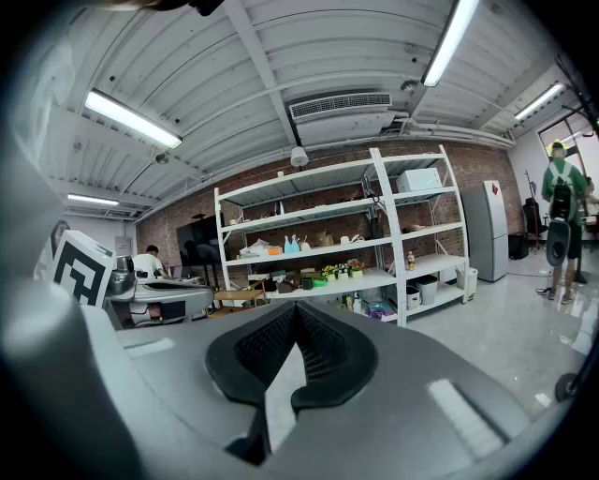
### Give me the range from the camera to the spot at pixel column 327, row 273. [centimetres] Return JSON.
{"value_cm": 158}

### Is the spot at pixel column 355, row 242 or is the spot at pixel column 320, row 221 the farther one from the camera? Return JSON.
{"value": "spot at pixel column 320, row 221"}

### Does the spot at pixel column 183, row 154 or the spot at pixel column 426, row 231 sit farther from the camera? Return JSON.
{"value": "spot at pixel column 183, row 154"}

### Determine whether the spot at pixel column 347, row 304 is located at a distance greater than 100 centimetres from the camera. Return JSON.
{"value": true}

